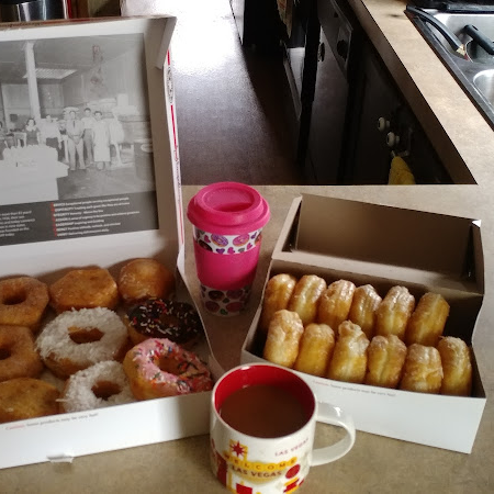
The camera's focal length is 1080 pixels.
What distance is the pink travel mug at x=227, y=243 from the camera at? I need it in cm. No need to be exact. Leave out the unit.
113
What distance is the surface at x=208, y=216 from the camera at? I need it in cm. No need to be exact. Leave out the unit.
111
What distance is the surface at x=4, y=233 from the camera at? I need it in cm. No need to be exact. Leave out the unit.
122
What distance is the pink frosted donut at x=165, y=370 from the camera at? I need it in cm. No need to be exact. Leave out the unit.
109
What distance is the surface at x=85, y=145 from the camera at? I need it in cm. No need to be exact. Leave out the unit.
119
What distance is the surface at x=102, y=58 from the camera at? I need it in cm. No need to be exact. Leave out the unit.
116
